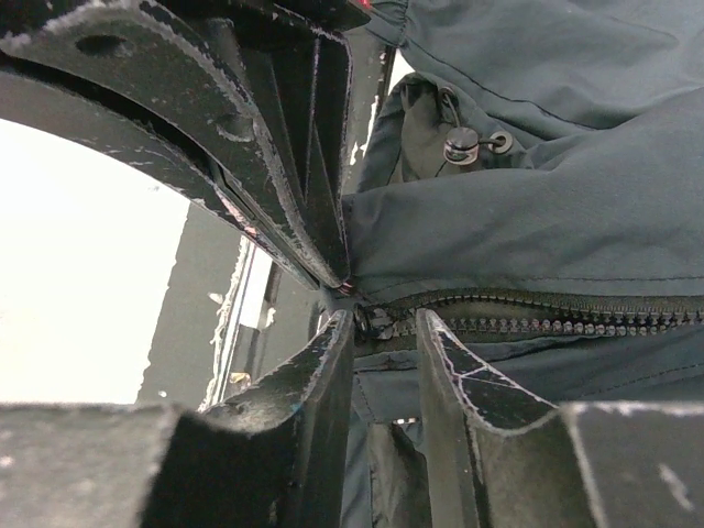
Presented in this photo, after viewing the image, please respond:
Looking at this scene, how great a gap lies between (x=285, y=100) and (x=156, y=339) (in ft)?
0.688

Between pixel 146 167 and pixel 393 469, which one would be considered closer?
pixel 146 167

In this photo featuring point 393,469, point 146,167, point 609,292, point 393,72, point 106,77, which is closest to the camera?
point 106,77

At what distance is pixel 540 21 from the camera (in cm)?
26.3

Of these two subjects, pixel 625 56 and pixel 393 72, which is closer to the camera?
pixel 625 56

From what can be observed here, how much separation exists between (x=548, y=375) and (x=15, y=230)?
36.3cm

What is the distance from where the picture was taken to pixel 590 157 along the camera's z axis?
135 mm

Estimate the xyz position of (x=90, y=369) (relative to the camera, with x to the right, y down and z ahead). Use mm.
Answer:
(-159, 64, 303)

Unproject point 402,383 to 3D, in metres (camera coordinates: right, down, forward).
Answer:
(0.019, 0.044, 0.176)

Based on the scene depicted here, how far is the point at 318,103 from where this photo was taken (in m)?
0.154

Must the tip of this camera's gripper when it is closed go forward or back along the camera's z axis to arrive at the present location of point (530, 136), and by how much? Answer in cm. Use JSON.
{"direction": "forward", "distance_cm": 10.9}

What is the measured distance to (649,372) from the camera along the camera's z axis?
183 mm

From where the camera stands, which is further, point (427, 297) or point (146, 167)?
point (427, 297)

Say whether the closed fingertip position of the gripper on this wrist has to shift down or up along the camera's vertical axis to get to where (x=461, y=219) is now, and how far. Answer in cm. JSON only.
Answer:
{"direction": "up", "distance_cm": 3.2}

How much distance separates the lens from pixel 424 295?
168 millimetres

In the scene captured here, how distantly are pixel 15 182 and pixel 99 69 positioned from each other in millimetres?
348

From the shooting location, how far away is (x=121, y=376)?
296mm

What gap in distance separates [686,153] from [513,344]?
0.259 feet

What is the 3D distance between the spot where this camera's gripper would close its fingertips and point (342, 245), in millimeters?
32

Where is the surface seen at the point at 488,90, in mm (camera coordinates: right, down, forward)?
(79, -99, 267)

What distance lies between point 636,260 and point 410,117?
0.153 metres

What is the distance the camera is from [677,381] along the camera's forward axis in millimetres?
192

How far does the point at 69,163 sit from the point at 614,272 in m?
0.365

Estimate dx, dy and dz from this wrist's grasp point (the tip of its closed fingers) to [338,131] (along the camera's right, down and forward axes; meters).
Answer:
(-0.015, -0.061, 0.008)

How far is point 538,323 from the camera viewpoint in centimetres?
15.5

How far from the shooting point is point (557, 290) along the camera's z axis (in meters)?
0.151

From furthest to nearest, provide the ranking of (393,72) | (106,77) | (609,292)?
(393,72)
(609,292)
(106,77)
